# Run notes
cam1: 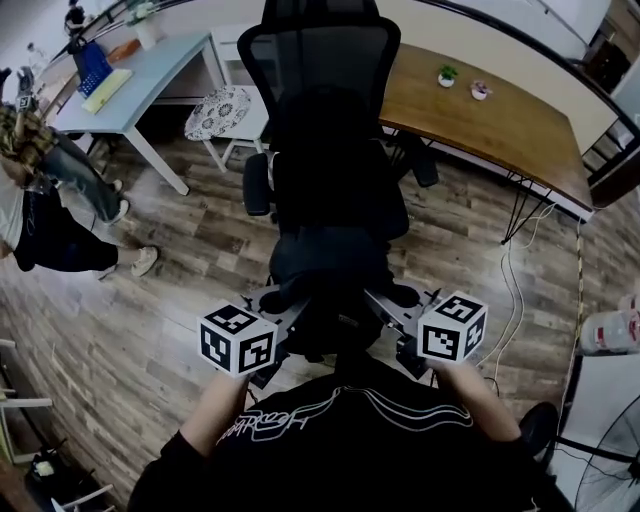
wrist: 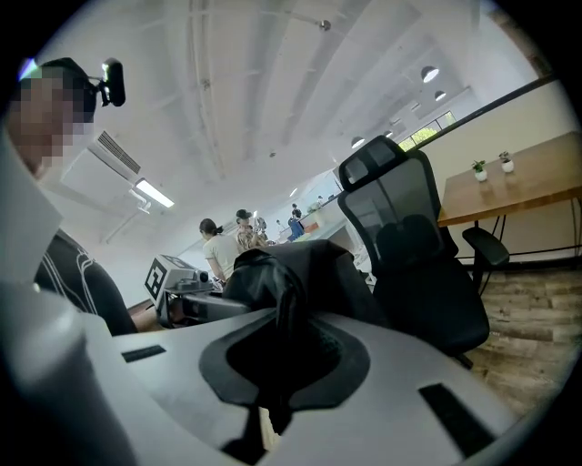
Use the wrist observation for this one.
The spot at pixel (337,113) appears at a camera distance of 10.2 feet.
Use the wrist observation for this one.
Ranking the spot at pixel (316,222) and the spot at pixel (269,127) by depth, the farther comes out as the spot at pixel (269,127).
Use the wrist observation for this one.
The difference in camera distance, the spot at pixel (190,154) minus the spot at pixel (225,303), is 6.7 feet.
